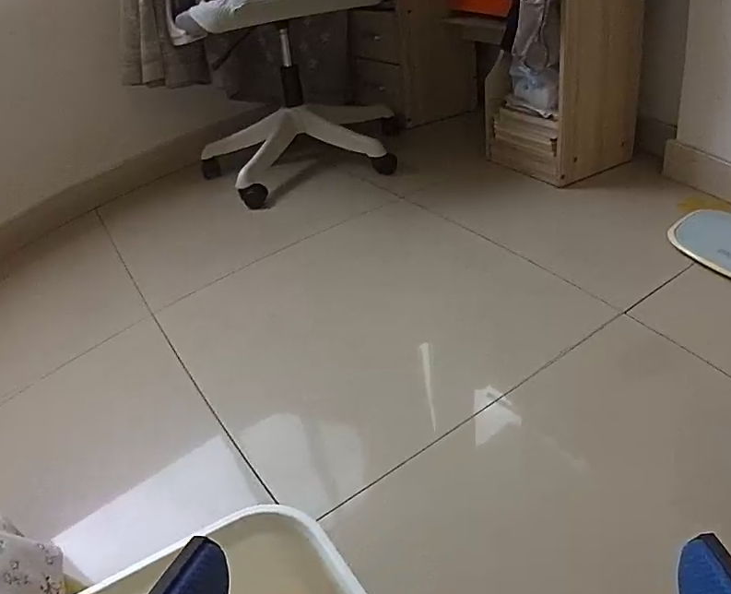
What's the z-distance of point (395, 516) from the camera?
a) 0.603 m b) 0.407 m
a) 0.603 m

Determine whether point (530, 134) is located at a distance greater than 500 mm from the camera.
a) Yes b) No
a) Yes

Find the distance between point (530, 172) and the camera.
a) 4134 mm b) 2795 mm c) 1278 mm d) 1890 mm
c) 1278 mm

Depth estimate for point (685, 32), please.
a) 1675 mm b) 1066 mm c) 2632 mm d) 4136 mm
b) 1066 mm

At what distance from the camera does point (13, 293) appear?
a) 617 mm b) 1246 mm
b) 1246 mm

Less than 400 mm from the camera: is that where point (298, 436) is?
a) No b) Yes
a) No

